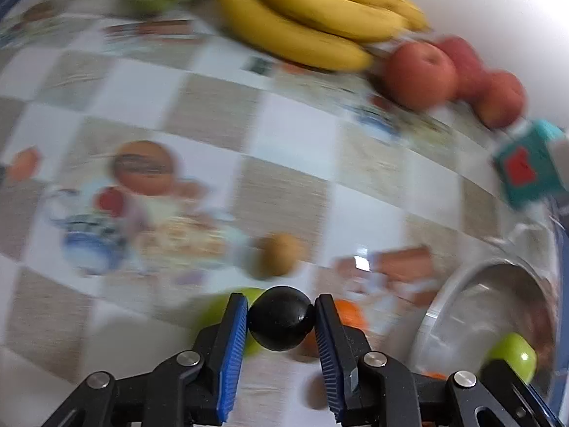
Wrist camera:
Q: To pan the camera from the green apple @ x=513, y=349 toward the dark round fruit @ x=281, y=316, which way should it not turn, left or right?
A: right
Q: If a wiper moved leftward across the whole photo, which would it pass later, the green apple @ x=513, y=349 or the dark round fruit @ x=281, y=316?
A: the dark round fruit
